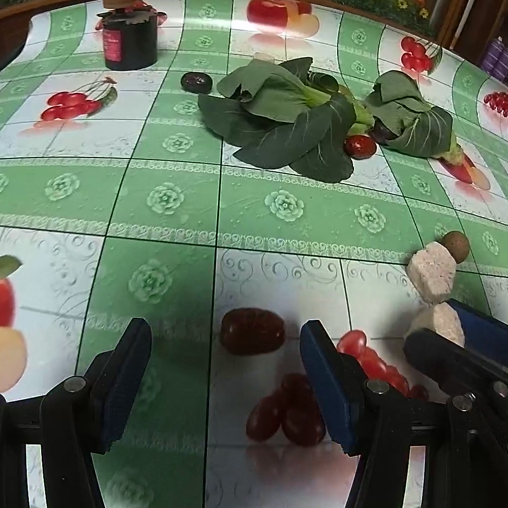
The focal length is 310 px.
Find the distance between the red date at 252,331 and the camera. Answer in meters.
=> 0.117
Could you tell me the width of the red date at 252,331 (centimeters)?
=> 2.7
